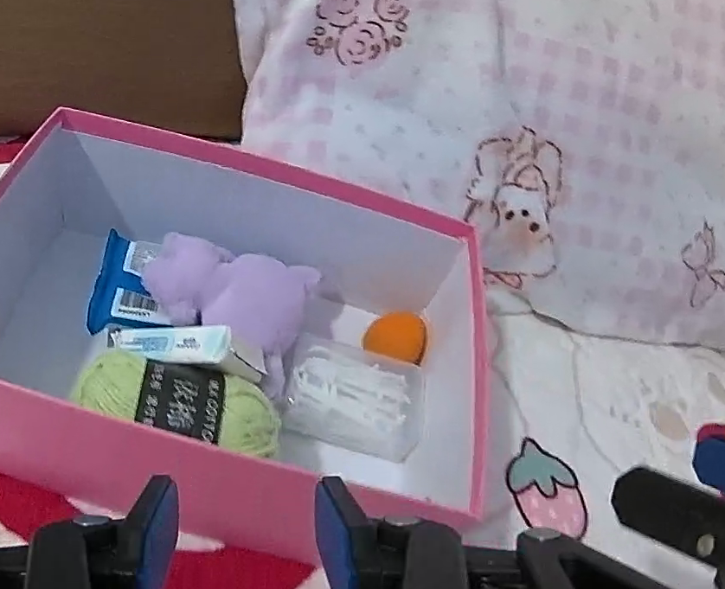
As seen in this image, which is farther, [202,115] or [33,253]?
[202,115]

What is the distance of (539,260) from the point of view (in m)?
0.498

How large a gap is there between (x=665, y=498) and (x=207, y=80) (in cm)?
44.0

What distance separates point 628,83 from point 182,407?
16.53 inches

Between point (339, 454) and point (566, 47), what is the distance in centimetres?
34.6

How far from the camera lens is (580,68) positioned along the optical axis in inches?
18.41

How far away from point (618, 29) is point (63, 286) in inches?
18.33

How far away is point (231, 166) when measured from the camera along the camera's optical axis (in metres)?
0.398

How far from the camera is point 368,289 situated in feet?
1.537

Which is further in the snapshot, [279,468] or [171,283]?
[171,283]

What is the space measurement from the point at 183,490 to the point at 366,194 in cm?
21.4

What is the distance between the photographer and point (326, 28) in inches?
16.86

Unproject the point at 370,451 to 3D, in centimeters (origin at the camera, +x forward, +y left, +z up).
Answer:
(40.2, -0.7, -9.8)

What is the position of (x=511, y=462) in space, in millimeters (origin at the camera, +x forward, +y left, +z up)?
(437, -108, -115)

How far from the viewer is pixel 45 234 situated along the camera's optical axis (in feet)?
1.352

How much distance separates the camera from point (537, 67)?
18.30 inches

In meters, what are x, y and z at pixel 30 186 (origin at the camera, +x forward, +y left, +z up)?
(0.358, 0.201, 0.070)

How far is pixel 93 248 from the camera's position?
44.0cm

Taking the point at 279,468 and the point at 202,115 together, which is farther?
the point at 202,115

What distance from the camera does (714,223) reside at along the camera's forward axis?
1.719 feet

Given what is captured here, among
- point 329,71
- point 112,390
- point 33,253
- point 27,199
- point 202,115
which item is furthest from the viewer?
point 202,115

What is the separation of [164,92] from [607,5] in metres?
0.359

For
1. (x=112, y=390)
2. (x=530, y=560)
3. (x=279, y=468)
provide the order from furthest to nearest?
(x=112, y=390) → (x=279, y=468) → (x=530, y=560)
